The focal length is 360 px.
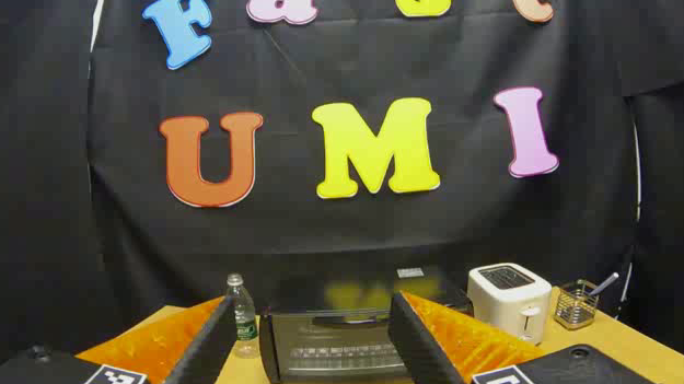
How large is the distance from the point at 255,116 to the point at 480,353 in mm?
924

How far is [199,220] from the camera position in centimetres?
92.5

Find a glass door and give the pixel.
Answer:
(329, 346)

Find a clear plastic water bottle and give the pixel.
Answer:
(243,315)

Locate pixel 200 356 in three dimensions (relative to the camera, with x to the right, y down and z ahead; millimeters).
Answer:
(-47, 67, 103)

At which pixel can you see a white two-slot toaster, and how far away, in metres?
[511,300], 0.520 metres

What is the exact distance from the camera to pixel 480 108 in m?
0.930

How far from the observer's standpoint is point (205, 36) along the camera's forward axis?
91.6cm

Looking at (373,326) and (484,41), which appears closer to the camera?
(373,326)

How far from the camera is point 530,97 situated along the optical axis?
89.7 cm

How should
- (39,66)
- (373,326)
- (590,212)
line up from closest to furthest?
(373,326)
(39,66)
(590,212)

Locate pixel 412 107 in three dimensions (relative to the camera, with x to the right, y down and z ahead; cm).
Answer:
(19.8, -26.1, 93.3)

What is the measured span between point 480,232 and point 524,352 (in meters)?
0.883

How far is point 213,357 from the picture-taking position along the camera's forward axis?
4.56 inches

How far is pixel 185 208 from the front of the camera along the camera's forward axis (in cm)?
92.1

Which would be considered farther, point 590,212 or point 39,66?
point 590,212

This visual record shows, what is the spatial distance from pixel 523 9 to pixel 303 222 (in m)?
1.054

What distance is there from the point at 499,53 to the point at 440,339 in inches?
41.98

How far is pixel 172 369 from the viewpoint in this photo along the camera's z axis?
8.8cm

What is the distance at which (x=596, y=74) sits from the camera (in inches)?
34.28
